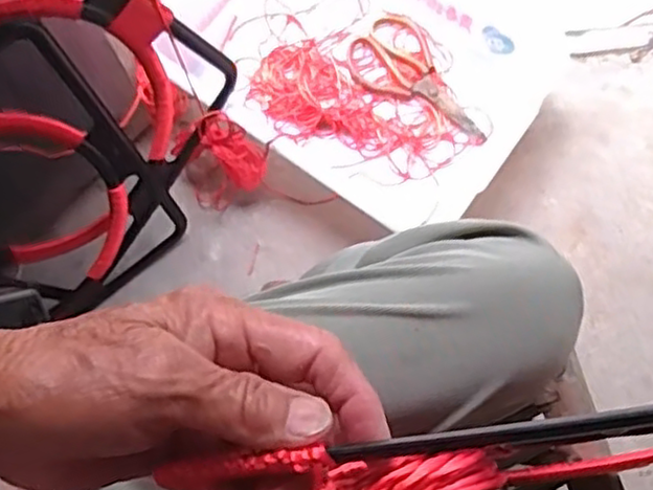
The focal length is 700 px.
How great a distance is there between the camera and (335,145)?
34.62 inches

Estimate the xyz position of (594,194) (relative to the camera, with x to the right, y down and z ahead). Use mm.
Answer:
(329, -59, 861)

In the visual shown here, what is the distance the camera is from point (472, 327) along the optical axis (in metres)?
0.343

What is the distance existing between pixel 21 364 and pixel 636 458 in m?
0.387

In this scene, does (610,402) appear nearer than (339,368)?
No

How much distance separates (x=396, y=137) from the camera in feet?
2.885

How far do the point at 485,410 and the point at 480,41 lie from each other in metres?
0.525

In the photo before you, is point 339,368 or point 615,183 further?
point 615,183

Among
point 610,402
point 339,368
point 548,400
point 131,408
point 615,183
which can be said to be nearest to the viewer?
point 131,408

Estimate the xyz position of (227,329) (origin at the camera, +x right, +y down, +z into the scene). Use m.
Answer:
(-0.033, 0.029, 0.235)

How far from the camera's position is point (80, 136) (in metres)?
0.675

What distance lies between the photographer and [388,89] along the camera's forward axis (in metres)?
0.893

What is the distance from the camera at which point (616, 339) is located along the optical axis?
80.6cm

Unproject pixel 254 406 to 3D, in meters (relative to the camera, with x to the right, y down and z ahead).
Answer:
(-0.023, 0.052, 0.221)

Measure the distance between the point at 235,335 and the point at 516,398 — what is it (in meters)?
0.349

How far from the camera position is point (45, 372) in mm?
211

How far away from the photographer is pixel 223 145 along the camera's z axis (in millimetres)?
816

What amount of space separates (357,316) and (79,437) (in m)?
0.169

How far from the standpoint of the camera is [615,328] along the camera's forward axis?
31.99 inches

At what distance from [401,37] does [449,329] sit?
0.646 metres

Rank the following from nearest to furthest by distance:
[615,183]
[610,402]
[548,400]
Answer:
1. [548,400]
2. [610,402]
3. [615,183]

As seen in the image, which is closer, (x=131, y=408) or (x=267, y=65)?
(x=131, y=408)

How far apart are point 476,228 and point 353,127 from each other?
50.8 cm
